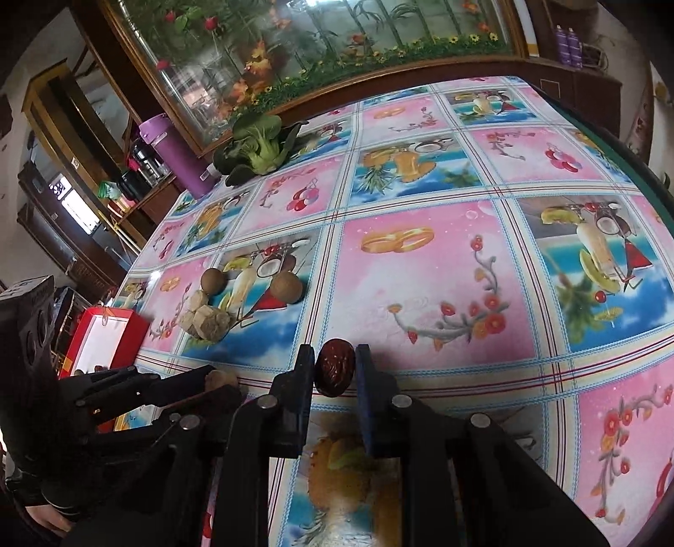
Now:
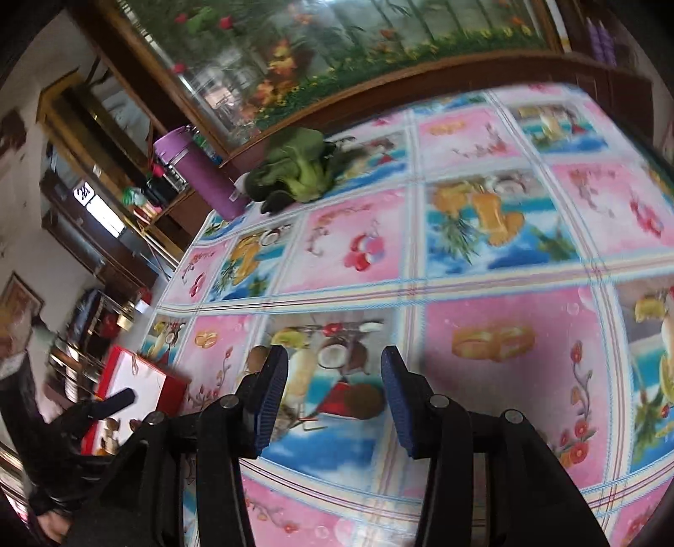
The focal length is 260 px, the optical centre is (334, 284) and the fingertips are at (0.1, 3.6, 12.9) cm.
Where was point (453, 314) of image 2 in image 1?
[365, 225]
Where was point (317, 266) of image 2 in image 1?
[266, 213]
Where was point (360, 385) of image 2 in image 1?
[288, 283]
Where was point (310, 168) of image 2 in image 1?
[269, 145]
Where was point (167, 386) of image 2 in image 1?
[130, 325]
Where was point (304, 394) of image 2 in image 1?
[243, 300]
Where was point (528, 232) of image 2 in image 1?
[436, 172]
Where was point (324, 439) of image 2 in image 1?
[255, 330]
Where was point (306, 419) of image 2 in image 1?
[243, 318]
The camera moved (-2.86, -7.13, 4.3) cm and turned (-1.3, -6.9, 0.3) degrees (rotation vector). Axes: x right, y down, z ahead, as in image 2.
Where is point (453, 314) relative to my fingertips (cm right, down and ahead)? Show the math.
Same point in image 1: (365, 225)
Lens distortion: small
Without the rotation = (365, 225) rotated by (1.3, 6.9, -0.3) degrees = (397, 217)
Parallax in y = 217 - 314 = -97 px
Pixels from centre = 217 - 284 = -67 px
Depth = (focal length * move down - pixels from centre * move ahead) / parallax = (260 * (-7.13) - (-67) * 4.3) / (-97) = (-1853.8 - (-288.1)) / (-97) = -1565.7 / (-97) = 16.1 cm
Right of the camera ≈ 8.1 cm
Down from the camera ≈ 2.0 cm
Offset = (right, down, depth) - fingertips = (8.1, 2.0, 16.1) - (0.1, 3.6, 12.9) = (8.0, -1.6, 3.2) cm
Between the fingers? no
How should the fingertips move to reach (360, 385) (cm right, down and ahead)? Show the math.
Same point in image 1: (288, 283)
Lens distortion: small
Without the rotation = (288, 283) rotated by (1.3, 6.9, -0.3) degrees = (320, 277)
Parallax in y = 277 - 385 = -108 px
Pixels from centre = 277 - 284 = -7 px
Depth = (focal length * move down - pixels from centre * move ahead) / parallax = (260 * (-7.13) - (-7) * 4.3) / (-108) = (-1853.8 - (-30.1)) / (-108) = -1823.7 / (-108) = 16.9 cm
Right of the camera ≈ 1.8 cm
Down from the camera ≈ 7.0 cm
Offset = (right, down, depth) - fingertips = (1.8, 7.0, 16.9) - (0.1, 3.6, 12.9) = (1.7, 3.4, 4.0) cm
Between the fingers? no
